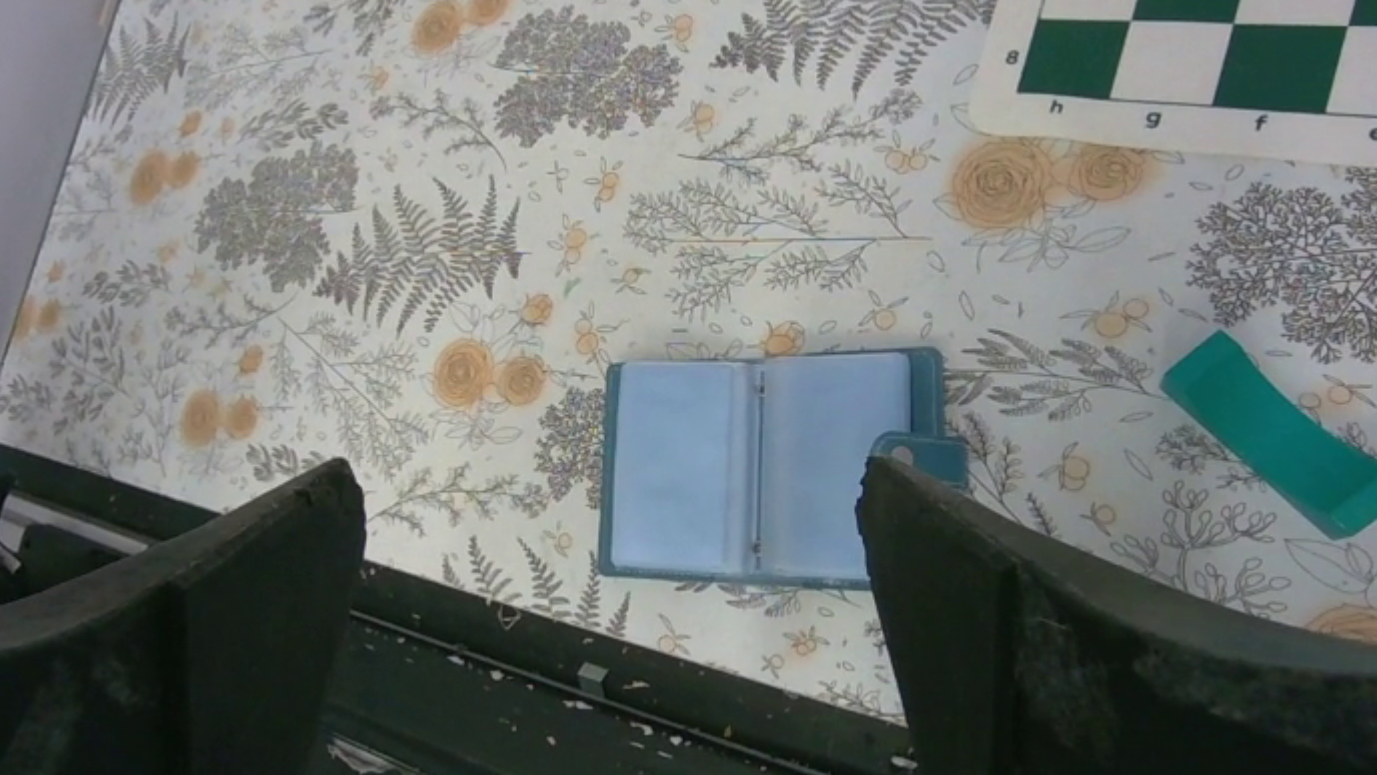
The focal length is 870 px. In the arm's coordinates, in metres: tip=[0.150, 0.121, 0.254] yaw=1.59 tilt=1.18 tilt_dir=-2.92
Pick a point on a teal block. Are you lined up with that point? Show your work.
Teal block: pixel (1339, 487)
Going straight down, the gripper lands at: (882, 550)
Offset right in the picture ≈ 0.154 m
Offset up in the picture ≈ 0.014 m
Picture right, in the arm's axes = (cos(yaw), sin(yaw)) = (cos(1.59), sin(1.59)) = (-0.019, 1.000)
Picture up, in the arm's axes = (-sin(yaw), cos(yaw)) = (-1.000, -0.019)
Move = offset right · picture right + offset up · picture up = 0.154 · (-0.019, 1.000) + 0.014 · (-1.000, -0.019) = (-0.017, 0.154) m
Target = tip + move = (0.150, 0.121) + (-0.017, 0.154) = (0.133, 0.275) m
Distance to move = √((-0.017)² + 0.154²) = 0.155 m
Lined up (within 0.02 m)? 0.155 ≥ 0.02, so no
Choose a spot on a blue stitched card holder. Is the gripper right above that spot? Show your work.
Blue stitched card holder: pixel (739, 437)
Going straight down, the gripper lands at: (882, 550)
Offset right in the picture ≈ -0.056 m
Offset up in the picture ≈ 0.051 m
Picture right, in the arm's axes = (cos(yaw), sin(yaw)) = (cos(1.59), sin(1.59)) = (-0.019, 1.000)
Picture up, in the arm's axes = (-sin(yaw), cos(yaw)) = (-1.000, -0.019)
Move = offset right · picture right + offset up · picture up = -0.056 · (-0.019, 1.000) + 0.051 · (-1.000, -0.019) = (-0.050, -0.057) m
Target = tip + move = (0.150, 0.121) + (-0.050, -0.057) = (0.100, 0.064) m
Distance to move = √((-0.050)² + (-0.057)²) = 0.076 m
Lined up (within 0.02 m)? 0.076 ≥ 0.02, so no
